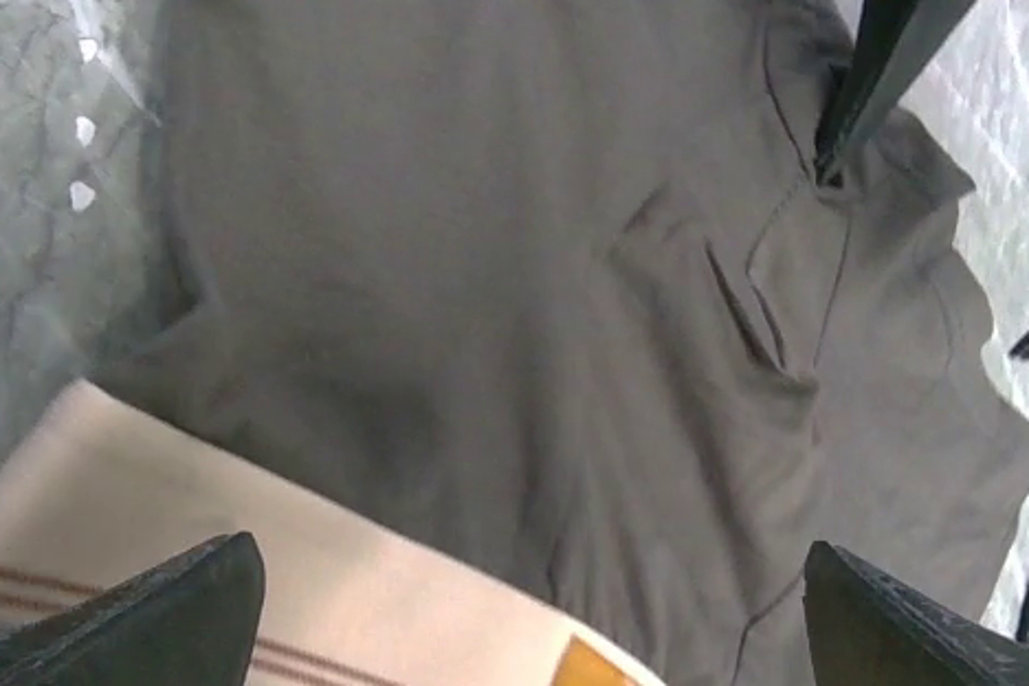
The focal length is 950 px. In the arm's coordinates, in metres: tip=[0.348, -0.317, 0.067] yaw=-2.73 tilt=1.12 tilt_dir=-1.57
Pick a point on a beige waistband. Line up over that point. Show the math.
Beige waistband: pixel (410, 651)
Where the gripper would land: (383, 553)
Offset right in the picture ≈ 0.007 m
Offset up in the picture ≈ -0.019 m
Picture right, in the arm's axes = (cos(yaw), sin(yaw)) = (cos(-2.73), sin(-2.73)) = (-0.916, -0.400)
Picture up, in the arm's axes = (-sin(yaw), cos(yaw)) = (0.400, -0.916)
Move = offset right · picture right + offset up · picture up = 0.007 · (-0.916, -0.400) + (-0.019) · (0.400, -0.916) = (-0.014, 0.015) m
Target = tip + move = (0.348, -0.317) + (-0.014, 0.015) = (0.334, -0.302) m
Length of the move = √((-0.014)² + 0.015²) = 0.021 m
Lined up to begin with (within 0.02 m)? 0.021 ≥ 0.02, so no
